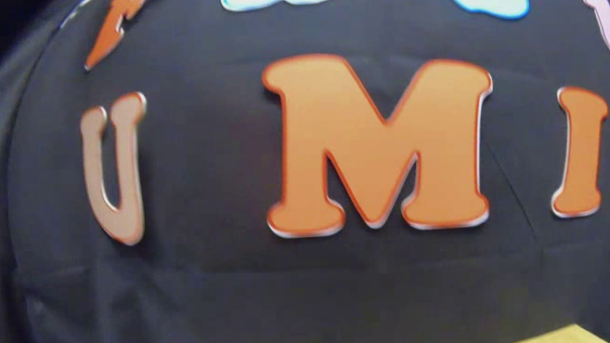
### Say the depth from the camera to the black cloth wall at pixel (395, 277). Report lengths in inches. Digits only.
19.1

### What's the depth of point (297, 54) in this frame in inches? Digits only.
19.2

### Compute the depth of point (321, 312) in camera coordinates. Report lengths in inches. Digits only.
20.1

